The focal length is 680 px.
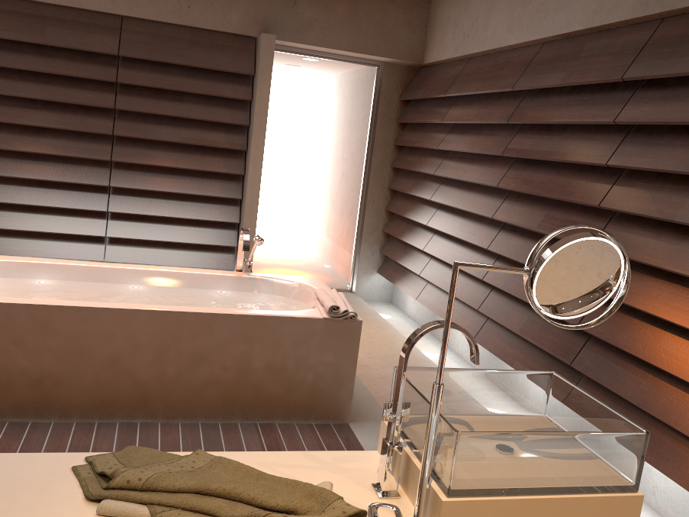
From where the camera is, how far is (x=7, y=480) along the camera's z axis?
124cm

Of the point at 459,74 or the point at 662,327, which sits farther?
the point at 459,74

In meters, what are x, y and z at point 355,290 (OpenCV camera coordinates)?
(0.10, 0.28, 6.00)

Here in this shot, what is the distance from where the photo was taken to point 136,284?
141 inches

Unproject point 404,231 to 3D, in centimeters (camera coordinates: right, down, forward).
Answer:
(49, -22, 552)

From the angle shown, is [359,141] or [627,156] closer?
[627,156]

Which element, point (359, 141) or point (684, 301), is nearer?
point (684, 301)

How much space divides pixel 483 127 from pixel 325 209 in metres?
1.82

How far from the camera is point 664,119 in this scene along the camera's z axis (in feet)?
8.87

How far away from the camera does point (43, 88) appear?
4.79 m

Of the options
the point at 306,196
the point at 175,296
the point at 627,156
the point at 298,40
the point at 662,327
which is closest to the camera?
the point at 662,327

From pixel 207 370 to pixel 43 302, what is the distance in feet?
2.38

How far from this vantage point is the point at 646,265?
2877 mm

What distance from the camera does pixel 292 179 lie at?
5.69 m

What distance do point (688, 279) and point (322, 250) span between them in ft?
11.8

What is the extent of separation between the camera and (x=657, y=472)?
9.37ft

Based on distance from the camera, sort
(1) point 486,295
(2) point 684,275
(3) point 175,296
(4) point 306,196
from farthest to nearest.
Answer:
(4) point 306,196 > (1) point 486,295 > (3) point 175,296 > (2) point 684,275

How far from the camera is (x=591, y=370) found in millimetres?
3057

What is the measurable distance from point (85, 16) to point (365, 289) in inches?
122

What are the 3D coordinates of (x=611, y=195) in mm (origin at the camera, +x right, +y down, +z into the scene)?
(1199, -281, 3029)

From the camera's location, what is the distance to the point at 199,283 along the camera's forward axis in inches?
145

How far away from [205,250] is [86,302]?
2516mm

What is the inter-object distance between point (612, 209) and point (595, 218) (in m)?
0.21
